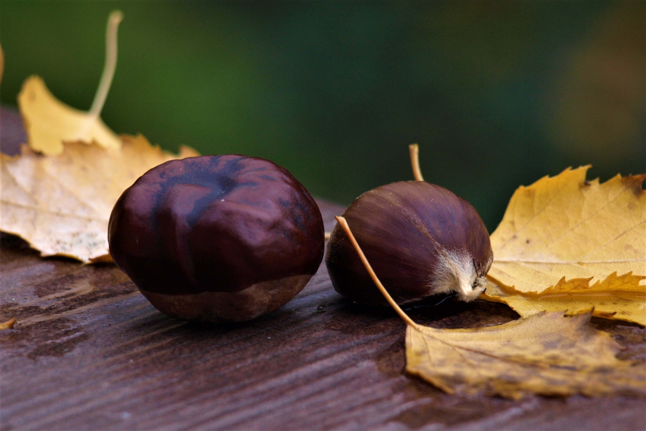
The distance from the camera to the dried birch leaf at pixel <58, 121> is 9 inches.
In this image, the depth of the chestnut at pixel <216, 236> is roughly 5 inches.
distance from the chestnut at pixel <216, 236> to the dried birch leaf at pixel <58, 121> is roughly 4 inches
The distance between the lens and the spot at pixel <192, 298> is 5 inches.
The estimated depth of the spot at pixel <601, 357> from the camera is 5 inches.
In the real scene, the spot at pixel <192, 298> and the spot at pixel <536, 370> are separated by 2 inches, point to point.
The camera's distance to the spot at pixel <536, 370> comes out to 5 inches.
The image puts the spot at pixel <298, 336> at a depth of 5 inches.
